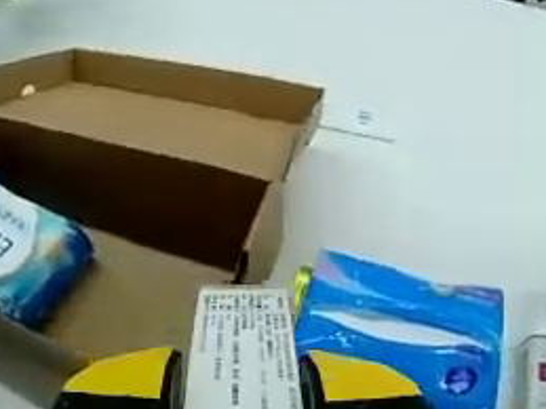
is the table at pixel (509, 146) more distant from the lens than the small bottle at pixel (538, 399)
Yes

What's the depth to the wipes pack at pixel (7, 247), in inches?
Approximately 11.0 inches.

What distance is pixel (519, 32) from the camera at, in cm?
70.5 centimeters.

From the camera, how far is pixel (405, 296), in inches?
That's 10.3 inches.

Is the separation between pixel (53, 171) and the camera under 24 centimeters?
No

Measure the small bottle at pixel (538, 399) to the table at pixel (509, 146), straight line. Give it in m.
Approximately 0.315 meters.

